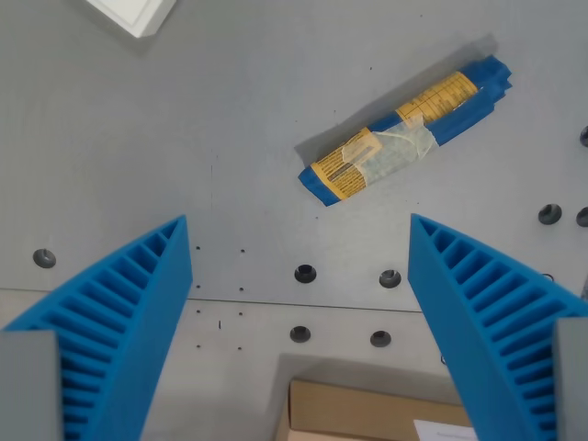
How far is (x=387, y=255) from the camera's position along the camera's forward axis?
453mm

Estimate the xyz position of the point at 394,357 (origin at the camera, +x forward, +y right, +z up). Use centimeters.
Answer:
(49.7, 8.7, -11.8)

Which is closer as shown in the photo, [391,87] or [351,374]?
[391,87]

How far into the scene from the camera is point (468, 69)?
1.241 feet

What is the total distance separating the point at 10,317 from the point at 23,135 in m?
0.16

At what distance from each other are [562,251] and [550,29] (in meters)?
0.17

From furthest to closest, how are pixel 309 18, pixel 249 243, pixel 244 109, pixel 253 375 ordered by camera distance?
1. pixel 253 375
2. pixel 249 243
3. pixel 244 109
4. pixel 309 18

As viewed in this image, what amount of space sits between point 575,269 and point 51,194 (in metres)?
0.42

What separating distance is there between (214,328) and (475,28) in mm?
311

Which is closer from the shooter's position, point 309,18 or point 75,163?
point 309,18

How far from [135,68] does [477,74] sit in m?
0.23

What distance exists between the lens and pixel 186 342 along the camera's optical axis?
48.7cm

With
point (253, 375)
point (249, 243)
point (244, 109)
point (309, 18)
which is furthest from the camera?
point (253, 375)

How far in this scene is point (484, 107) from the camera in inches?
14.63

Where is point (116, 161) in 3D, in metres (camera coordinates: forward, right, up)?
(0.417, -0.135, 0.049)

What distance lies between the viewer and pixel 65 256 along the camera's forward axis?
0.45m

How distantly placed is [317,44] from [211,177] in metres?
0.12

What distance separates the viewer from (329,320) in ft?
1.57

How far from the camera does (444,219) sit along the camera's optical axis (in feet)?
1.44

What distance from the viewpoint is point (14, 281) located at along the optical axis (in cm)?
45.9

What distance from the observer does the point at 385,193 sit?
429mm

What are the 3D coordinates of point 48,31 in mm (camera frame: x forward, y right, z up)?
(378, -168, 131)

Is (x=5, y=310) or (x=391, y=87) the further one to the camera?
(x=5, y=310)
